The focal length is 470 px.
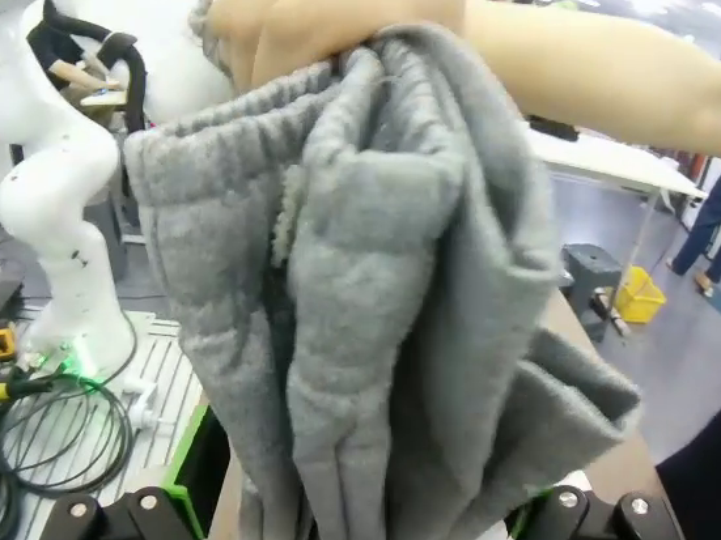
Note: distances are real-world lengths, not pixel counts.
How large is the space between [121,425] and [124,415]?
0.02 m

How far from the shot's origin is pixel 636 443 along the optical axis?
543 mm

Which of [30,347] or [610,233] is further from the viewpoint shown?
[610,233]

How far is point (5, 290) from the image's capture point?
0.77 m

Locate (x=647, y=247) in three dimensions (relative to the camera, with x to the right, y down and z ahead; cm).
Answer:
(215.2, -17.8, 312.5)

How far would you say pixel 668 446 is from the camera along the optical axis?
1575mm

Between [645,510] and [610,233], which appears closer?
[645,510]

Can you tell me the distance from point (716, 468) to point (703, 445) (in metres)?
0.04

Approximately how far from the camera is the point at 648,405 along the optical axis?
177.1cm

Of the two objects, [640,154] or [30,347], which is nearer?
[30,347]

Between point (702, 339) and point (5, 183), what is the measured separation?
3.02 meters

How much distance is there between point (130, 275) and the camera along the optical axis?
2.32m

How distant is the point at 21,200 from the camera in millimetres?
483

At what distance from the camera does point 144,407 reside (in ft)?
2.17

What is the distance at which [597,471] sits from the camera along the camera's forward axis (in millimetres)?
506

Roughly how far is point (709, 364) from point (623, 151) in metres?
1.24

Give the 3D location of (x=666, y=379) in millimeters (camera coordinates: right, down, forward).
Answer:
(1475, 521, 1915)
